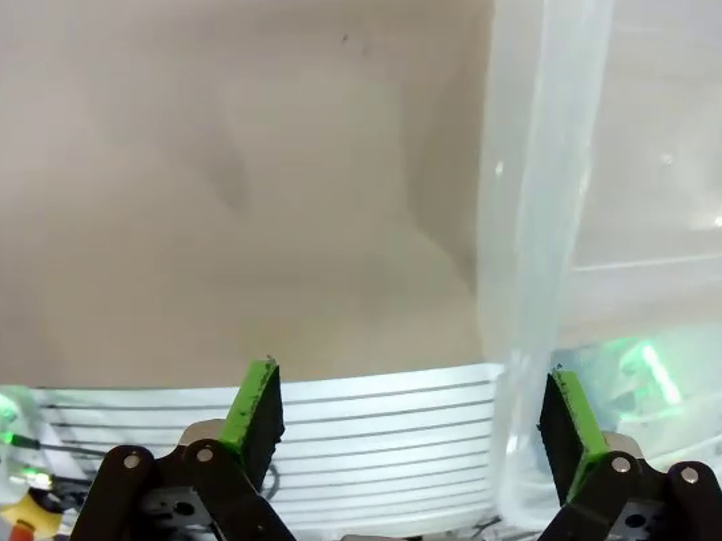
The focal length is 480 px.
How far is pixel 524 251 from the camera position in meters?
0.21

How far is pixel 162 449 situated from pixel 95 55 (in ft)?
1.47

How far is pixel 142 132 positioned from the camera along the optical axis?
165mm

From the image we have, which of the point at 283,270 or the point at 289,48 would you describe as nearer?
the point at 289,48

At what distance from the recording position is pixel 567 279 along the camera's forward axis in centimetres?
21.8

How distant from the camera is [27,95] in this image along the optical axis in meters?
0.15

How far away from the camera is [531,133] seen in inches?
6.98

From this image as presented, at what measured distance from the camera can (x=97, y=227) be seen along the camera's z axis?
0.603 feet

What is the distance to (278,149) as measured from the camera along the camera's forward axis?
17.4 cm

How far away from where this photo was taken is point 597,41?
15.7 cm

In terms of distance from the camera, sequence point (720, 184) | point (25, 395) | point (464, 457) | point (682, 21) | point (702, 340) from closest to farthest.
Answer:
point (682, 21), point (720, 184), point (702, 340), point (25, 395), point (464, 457)

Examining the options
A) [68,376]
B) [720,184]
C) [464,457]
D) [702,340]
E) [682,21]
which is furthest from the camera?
[464,457]

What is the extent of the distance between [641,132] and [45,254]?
10.64 inches

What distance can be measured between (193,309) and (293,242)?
0.06 meters

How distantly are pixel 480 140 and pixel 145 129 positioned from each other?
12.8cm

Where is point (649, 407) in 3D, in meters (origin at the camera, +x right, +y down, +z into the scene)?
(0.266, 0.130, 0.380)

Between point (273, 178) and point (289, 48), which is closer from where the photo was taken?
point (289, 48)

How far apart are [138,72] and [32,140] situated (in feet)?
0.19

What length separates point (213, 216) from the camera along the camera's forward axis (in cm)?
18.6

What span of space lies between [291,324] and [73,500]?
0.48 meters

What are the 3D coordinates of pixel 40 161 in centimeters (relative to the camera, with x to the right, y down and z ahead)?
(-13.3, -4.4, 16.5)

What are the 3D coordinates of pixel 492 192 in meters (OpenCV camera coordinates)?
(0.054, -0.032, 0.190)

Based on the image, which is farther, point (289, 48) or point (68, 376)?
point (68, 376)
